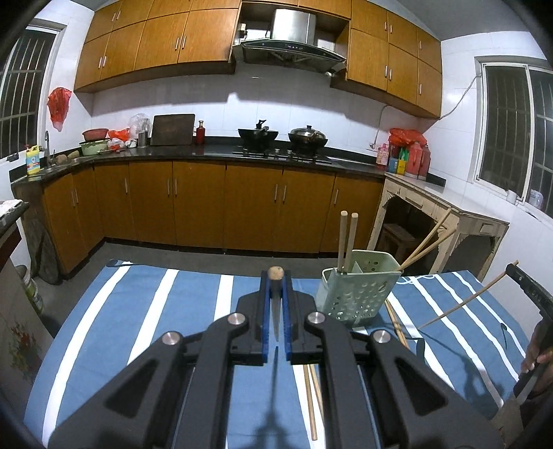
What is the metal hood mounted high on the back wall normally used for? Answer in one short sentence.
It is used to draw away smoke, steam and cooking smells.
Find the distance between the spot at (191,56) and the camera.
111.3 cm
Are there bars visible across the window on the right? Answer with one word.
Yes
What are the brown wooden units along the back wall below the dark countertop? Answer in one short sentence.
They are kitchen cabinets.
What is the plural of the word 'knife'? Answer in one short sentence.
The plural of 'knife' is 'knives'.
